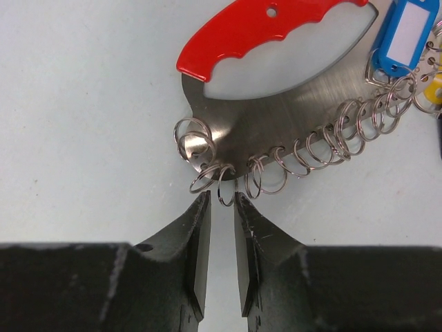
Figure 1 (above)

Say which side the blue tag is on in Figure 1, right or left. right
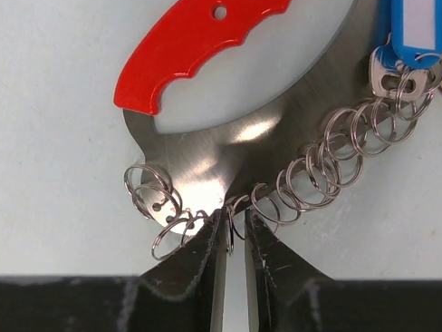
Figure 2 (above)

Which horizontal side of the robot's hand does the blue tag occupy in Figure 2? right
